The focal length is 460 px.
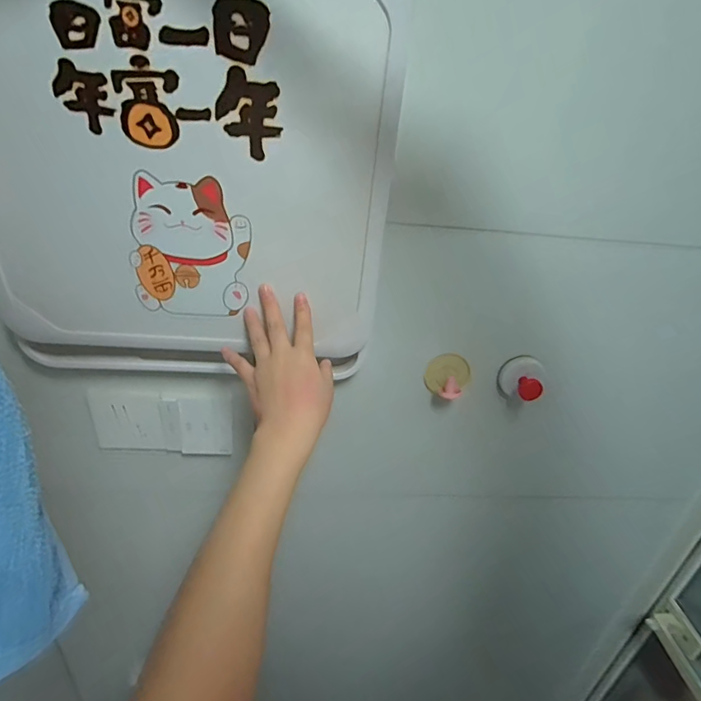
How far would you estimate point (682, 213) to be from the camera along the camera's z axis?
0.755 metres

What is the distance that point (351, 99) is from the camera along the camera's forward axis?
15.11 inches

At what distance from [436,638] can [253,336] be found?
0.980m

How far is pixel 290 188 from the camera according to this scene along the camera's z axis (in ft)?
1.364

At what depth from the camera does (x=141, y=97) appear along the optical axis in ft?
1.220

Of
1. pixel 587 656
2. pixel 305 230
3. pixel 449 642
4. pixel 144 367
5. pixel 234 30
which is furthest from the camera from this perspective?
pixel 449 642

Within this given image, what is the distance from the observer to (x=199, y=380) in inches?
21.55

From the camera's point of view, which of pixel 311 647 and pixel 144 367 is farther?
pixel 311 647

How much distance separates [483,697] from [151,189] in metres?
1.232

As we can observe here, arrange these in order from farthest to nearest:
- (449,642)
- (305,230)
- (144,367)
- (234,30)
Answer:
(449,642) > (144,367) > (305,230) > (234,30)

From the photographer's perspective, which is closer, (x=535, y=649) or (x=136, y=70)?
(x=136, y=70)

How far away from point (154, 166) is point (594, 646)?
1.133 metres

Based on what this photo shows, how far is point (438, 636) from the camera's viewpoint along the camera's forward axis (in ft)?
3.542

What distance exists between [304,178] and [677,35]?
0.606 metres

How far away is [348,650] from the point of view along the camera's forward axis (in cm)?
112.4

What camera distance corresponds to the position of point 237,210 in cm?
42.2

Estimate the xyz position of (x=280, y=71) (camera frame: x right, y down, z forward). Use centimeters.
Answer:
(-5.7, -22.4, 37.0)

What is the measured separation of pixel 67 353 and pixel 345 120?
0.382 meters

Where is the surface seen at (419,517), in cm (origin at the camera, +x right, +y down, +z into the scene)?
(15.5, 37.7, 104.1)

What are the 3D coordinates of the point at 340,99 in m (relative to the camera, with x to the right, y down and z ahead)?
(-0.009, -0.209, 0.383)

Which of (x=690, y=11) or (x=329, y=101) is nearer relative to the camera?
(x=329, y=101)

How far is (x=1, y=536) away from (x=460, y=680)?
1.196 m

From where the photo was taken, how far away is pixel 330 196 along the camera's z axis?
42.2 centimetres
